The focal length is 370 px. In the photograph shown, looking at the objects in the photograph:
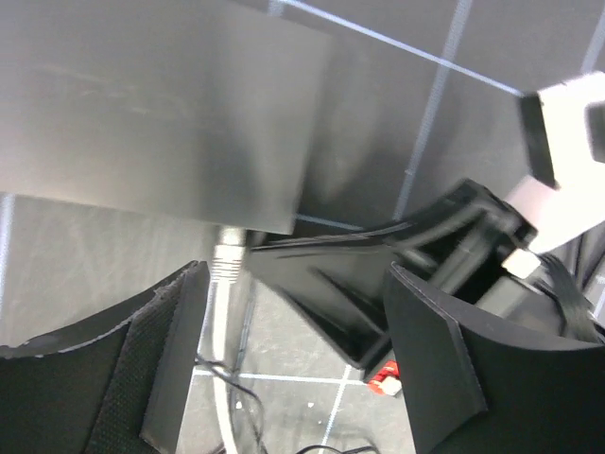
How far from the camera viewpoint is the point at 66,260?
0.192 meters

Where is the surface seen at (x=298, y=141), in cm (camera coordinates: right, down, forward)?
(-0.3, -4.3, 18.4)

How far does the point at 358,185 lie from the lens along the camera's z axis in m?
0.225

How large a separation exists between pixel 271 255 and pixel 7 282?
0.135 metres

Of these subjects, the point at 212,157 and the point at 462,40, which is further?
the point at 462,40

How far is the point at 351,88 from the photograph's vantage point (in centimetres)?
20.9

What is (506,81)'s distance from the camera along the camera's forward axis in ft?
0.767

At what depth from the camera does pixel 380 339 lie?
6.76 inches

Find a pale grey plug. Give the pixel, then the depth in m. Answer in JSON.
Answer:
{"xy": [228, 258], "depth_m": 0.212}

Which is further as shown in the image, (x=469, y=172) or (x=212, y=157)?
(x=469, y=172)

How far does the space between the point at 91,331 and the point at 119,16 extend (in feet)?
0.435

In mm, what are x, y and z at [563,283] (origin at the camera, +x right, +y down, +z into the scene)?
(106, 22, 150)

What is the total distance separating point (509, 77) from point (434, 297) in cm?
19.6

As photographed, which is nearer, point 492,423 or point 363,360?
point 492,423

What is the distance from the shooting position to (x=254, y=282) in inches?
8.76

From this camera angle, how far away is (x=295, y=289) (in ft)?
0.627

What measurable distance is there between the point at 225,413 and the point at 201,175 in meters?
0.158

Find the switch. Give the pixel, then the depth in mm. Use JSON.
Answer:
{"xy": [162, 105], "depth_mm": 163}

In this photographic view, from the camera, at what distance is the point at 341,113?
21.1 centimetres
